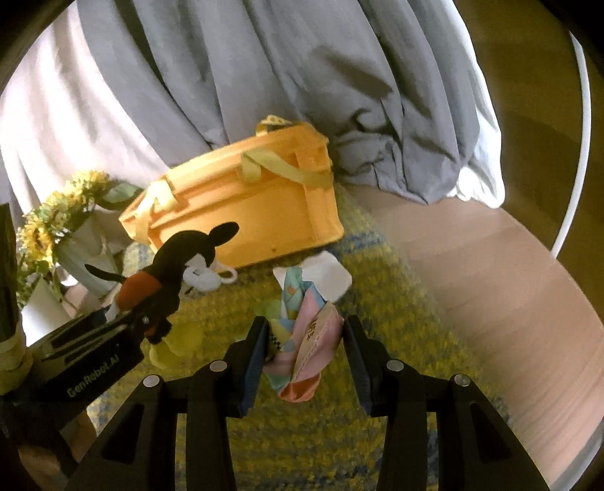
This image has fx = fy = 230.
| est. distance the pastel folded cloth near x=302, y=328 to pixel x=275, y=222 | 20.9 cm |
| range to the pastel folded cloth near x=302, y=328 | 10.2 cm |
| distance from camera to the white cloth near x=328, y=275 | 26.2 cm |
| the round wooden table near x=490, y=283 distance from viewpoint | 21.4 cm |
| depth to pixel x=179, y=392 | 6.2 cm |
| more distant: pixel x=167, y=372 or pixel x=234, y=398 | pixel x=167, y=372 |
